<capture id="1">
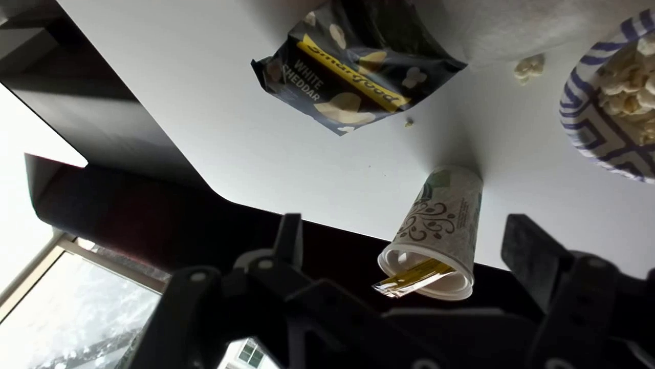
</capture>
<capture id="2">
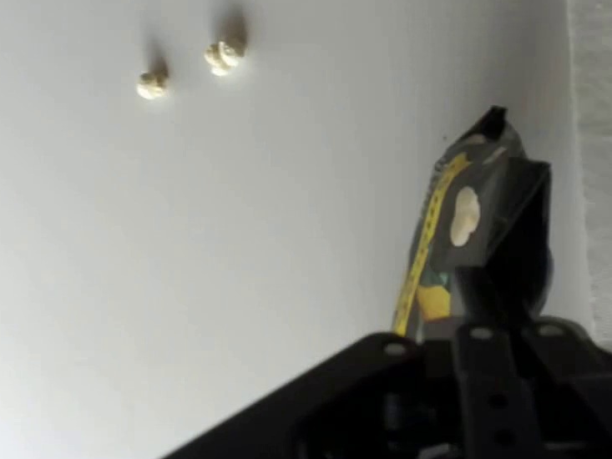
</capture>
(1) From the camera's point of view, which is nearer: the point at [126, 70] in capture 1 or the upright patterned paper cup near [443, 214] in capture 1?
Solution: upright patterned paper cup near [443, 214] in capture 1
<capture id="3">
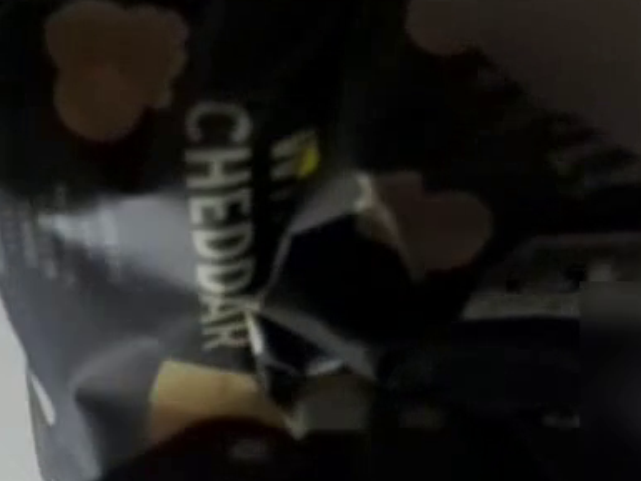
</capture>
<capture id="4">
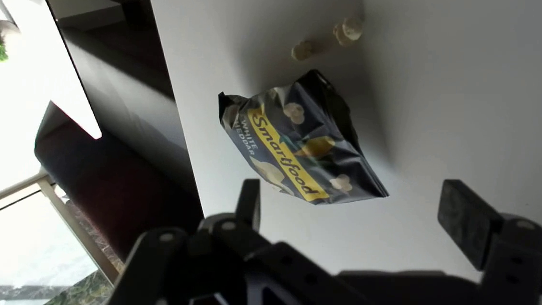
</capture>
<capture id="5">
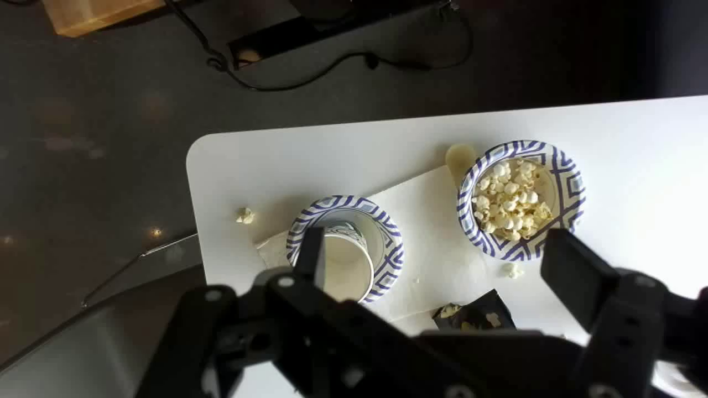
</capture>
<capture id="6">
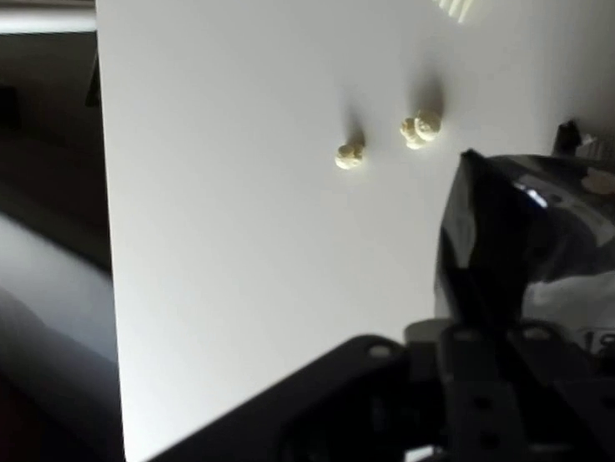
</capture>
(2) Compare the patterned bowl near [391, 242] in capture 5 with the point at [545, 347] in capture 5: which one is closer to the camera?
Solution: point at [545, 347] in capture 5
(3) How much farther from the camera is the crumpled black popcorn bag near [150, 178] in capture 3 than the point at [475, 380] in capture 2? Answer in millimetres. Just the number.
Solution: 35
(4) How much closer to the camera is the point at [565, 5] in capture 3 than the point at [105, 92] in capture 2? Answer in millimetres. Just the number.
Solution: 218
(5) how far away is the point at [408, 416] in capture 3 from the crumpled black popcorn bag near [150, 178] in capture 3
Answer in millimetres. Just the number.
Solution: 39
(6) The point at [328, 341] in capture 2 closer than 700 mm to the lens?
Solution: yes
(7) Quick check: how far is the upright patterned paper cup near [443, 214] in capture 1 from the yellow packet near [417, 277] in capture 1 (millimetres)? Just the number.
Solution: 64
